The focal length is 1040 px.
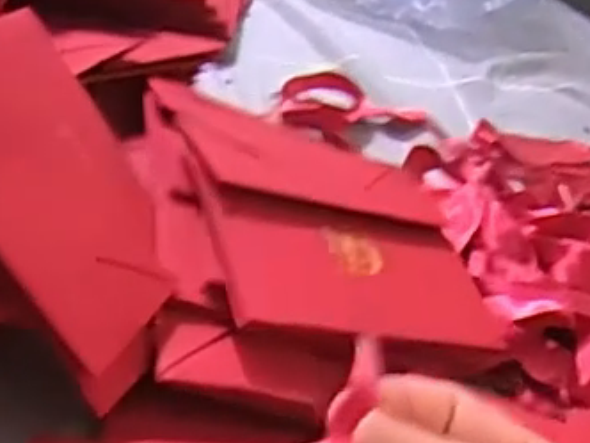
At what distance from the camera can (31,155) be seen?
1.411 ft

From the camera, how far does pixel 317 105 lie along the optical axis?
27.91 inches

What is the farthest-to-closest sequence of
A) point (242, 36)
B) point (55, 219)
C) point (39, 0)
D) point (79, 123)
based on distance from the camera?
1. point (242, 36)
2. point (39, 0)
3. point (79, 123)
4. point (55, 219)

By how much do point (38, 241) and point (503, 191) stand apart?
357 millimetres

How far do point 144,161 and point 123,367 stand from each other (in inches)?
6.41

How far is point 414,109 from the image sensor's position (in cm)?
73.0

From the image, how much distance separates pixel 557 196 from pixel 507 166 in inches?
1.78

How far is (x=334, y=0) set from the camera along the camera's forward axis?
90.6cm

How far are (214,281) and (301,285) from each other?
4.0cm

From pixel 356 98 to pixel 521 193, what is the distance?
0.13 metres

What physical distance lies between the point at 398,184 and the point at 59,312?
24.1 centimetres

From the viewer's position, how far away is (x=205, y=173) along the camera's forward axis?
486 millimetres

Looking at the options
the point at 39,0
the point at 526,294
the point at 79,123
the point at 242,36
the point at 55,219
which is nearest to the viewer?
the point at 55,219

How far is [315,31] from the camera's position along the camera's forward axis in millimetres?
825

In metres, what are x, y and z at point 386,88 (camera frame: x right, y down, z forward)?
(0.066, -0.097, 0.759)

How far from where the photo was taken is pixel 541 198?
66.3 centimetres

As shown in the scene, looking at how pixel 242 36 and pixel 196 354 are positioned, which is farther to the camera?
pixel 242 36

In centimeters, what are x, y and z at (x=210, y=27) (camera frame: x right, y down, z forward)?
(-6.1, -14.1, 74.9)

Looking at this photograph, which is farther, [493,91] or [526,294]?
[493,91]

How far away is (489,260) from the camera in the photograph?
55.5 cm

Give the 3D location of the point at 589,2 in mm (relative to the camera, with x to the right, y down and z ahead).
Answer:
(403, -301, 1432)

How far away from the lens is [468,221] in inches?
23.28

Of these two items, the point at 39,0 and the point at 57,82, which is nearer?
the point at 57,82
